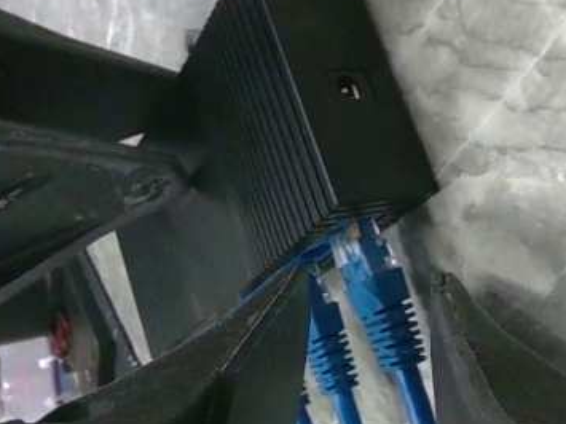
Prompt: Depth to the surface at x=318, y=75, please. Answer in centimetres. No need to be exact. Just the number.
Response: 16

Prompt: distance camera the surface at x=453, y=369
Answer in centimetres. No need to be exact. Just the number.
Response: 9

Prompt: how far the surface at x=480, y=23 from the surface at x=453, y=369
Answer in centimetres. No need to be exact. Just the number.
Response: 8

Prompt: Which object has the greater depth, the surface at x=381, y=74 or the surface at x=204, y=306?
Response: surface at x=204, y=306

